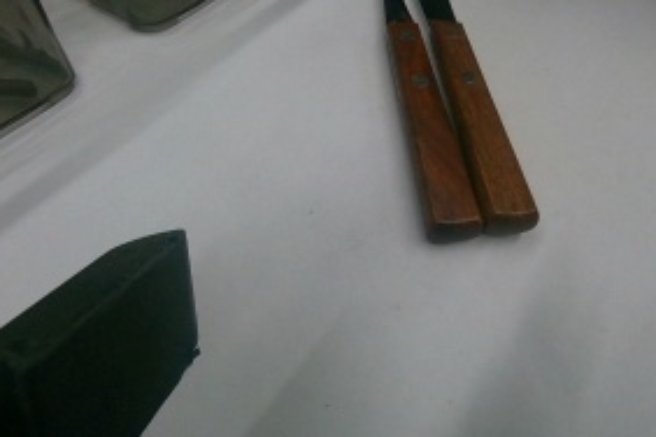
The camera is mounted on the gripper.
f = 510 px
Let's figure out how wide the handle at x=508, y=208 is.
The handle at x=508, y=208: about 1.5 cm.
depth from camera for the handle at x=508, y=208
Roughly 14.5 cm.
